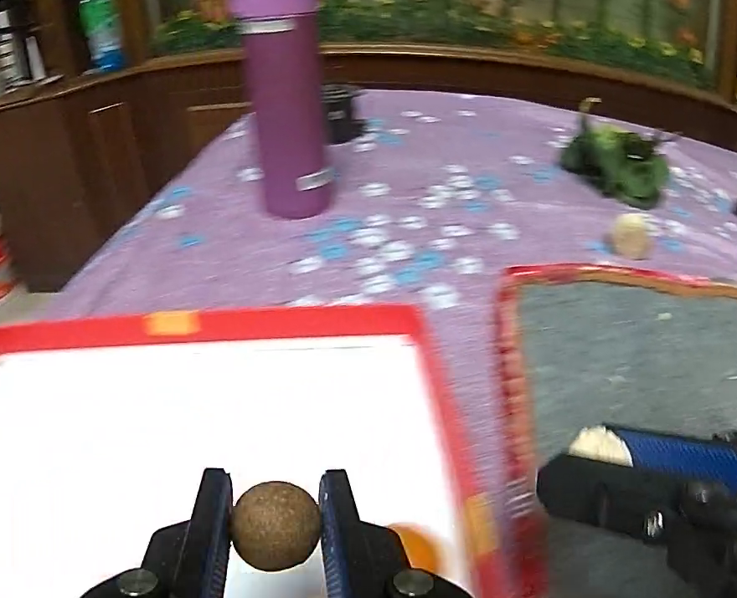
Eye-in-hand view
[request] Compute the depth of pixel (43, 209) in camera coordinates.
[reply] 1.42 metres
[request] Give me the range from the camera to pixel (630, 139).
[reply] 0.50 metres
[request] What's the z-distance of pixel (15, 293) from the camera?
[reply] 1.60 metres
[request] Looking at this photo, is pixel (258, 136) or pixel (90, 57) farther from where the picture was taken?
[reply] pixel (90, 57)
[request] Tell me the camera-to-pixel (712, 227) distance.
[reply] 0.47 metres
